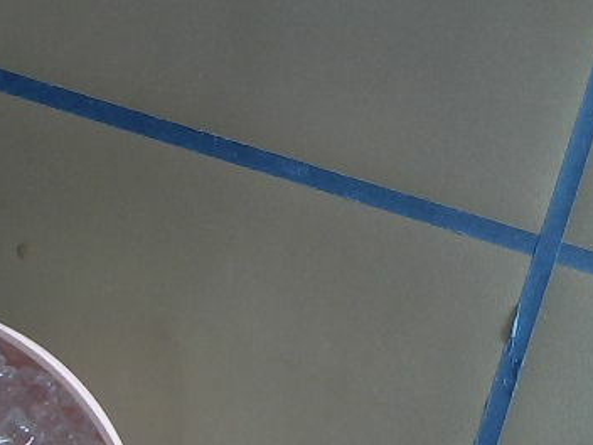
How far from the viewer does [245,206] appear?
363mm

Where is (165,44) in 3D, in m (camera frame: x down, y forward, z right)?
(-0.083, 0.363, -0.061)

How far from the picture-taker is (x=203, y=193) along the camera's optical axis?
0.362 m

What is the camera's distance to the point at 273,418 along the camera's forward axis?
360 millimetres

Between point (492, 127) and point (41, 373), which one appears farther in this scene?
point (492, 127)

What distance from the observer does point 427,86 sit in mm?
372

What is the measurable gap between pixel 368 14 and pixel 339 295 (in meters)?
0.132

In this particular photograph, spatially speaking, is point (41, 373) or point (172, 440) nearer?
point (41, 373)

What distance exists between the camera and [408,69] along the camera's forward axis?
37.2 centimetres

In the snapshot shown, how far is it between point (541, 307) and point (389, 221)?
0.266 ft

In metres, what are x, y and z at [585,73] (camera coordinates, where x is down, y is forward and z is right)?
(-0.069, 0.379, 0.134)

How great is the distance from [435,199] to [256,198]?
0.083 meters

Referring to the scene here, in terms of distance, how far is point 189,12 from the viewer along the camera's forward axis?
14.36 inches

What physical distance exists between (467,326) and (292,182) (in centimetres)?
10.5

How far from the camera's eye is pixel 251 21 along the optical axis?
36.7cm

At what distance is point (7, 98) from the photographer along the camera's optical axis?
356 millimetres

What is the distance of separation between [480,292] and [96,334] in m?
0.180

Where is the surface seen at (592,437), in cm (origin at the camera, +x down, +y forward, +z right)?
(10.0, 37.3, 13.7)

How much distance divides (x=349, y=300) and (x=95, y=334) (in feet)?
0.393

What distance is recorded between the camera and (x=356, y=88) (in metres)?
0.370

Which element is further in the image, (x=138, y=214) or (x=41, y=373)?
(x=138, y=214)
